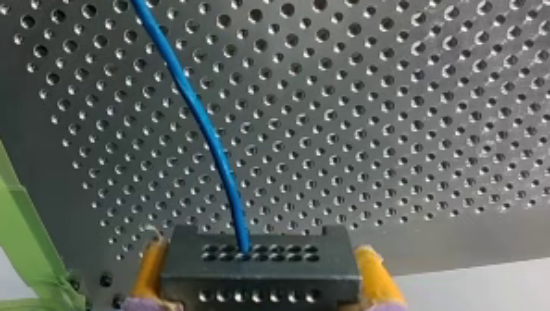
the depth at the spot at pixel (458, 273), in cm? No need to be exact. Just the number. 55
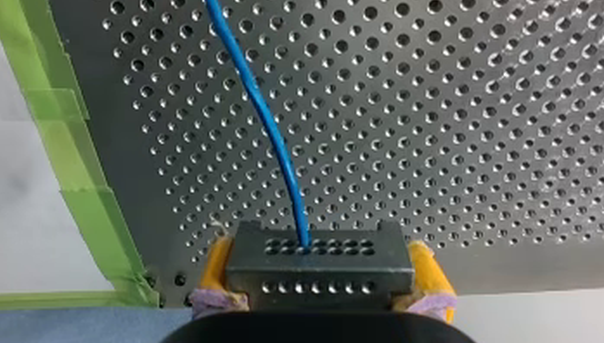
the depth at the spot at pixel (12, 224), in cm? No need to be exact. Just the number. 45
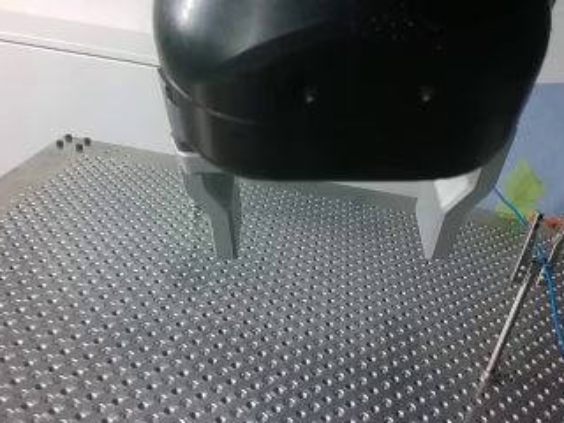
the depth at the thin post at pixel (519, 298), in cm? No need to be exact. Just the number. 45
